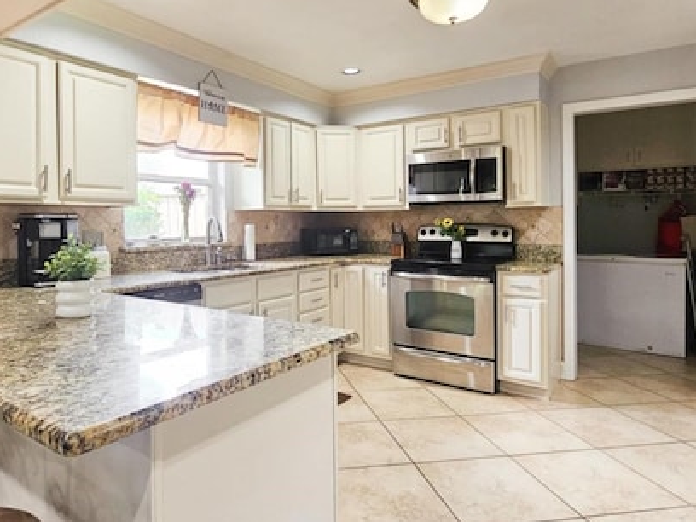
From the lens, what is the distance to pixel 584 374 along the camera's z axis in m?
4.42

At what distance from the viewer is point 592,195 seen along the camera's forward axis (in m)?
6.04

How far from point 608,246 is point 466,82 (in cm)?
290

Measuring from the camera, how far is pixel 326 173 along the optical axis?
4689 mm

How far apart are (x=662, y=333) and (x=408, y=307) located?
2.57m

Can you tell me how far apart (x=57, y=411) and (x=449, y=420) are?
9.56 feet

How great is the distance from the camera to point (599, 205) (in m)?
6.05

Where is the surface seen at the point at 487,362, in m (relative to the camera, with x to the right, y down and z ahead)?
(1.01, 0.77, 3.86)

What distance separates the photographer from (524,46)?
377 cm

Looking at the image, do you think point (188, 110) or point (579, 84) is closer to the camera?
point (188, 110)

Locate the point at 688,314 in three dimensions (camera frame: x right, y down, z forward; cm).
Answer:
(323, 54, 526)

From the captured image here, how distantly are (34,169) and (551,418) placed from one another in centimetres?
338

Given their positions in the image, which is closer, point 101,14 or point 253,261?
point 101,14

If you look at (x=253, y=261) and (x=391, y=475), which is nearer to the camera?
(x=391, y=475)

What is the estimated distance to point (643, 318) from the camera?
5.12m

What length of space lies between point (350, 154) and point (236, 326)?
11.6ft

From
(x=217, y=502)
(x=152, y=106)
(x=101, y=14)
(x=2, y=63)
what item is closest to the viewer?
(x=217, y=502)

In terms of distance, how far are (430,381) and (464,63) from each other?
2489mm

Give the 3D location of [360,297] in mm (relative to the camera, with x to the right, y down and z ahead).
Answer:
(89, 336, 4504)

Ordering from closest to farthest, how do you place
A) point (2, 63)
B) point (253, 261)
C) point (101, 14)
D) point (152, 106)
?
point (2, 63), point (101, 14), point (152, 106), point (253, 261)

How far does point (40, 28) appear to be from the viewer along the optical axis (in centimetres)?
244

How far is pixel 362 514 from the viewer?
7.11 ft

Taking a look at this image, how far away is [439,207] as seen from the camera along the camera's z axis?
4.70 metres
